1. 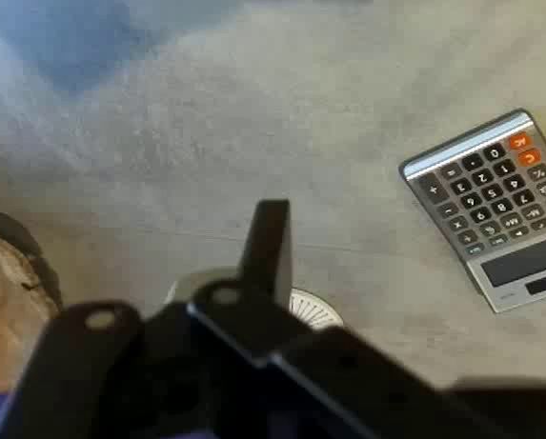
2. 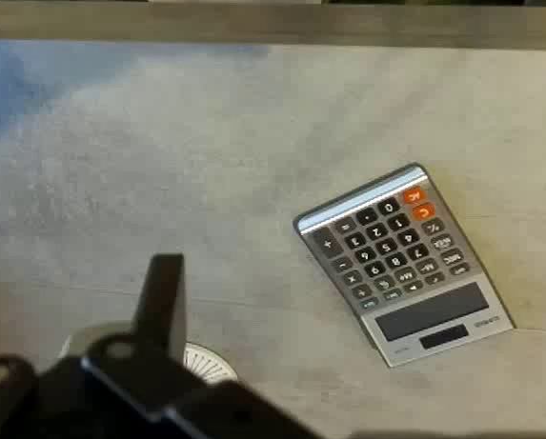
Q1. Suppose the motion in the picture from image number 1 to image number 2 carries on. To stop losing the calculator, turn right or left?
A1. Left.

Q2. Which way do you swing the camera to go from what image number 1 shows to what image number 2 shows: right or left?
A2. Right.

